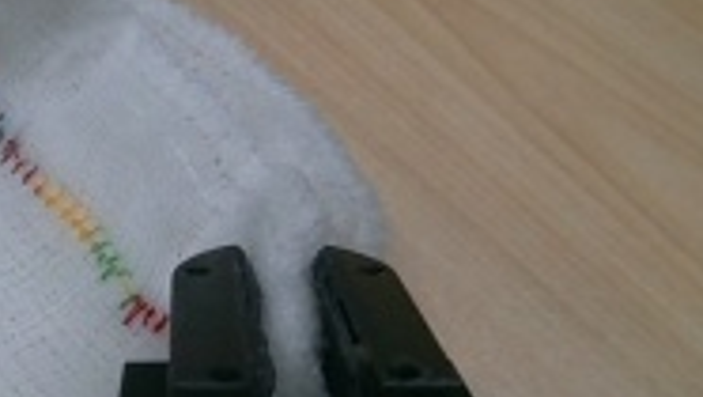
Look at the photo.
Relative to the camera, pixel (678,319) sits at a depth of 14.0 cm.
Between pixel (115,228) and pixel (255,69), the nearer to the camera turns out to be pixel (115,228).
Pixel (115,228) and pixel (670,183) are 9.9 cm apart.
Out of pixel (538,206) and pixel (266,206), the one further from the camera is pixel (538,206).
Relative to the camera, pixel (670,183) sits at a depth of 15.4 cm.
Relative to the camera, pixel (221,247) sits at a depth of 10.1 cm.
